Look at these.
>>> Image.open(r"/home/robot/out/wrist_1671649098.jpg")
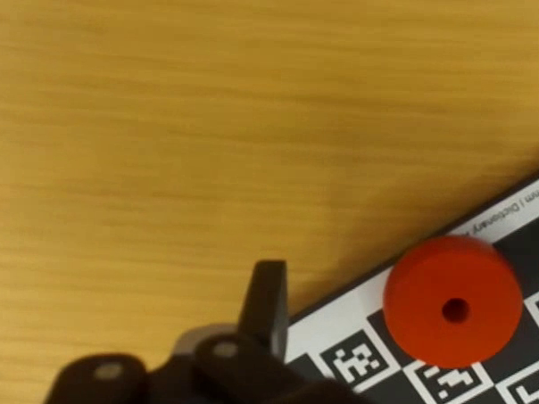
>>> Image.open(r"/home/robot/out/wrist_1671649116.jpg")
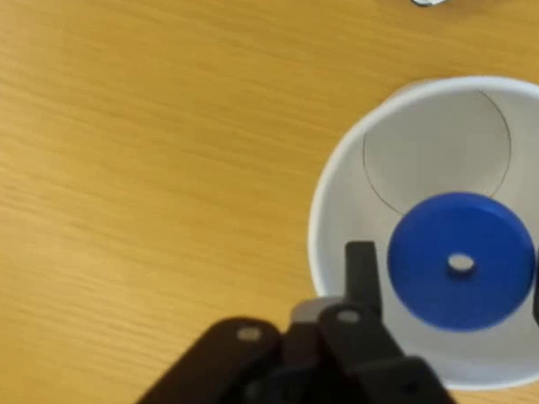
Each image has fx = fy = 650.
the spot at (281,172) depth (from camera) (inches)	11.1
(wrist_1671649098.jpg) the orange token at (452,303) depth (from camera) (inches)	6.9
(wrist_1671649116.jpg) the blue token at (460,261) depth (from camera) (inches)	6.5
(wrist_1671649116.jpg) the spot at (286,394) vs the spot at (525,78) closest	spot at (286,394)
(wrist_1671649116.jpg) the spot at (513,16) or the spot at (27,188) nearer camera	spot at (513,16)
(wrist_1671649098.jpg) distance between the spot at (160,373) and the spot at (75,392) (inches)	0.7
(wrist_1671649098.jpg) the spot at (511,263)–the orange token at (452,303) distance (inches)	0.8
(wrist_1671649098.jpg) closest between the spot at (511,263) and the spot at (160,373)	spot at (160,373)
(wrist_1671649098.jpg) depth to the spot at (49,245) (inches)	7.3
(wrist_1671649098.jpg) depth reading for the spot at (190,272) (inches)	7.4
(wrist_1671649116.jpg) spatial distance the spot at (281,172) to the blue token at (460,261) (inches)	5.1
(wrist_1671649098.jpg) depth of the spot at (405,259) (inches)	6.8
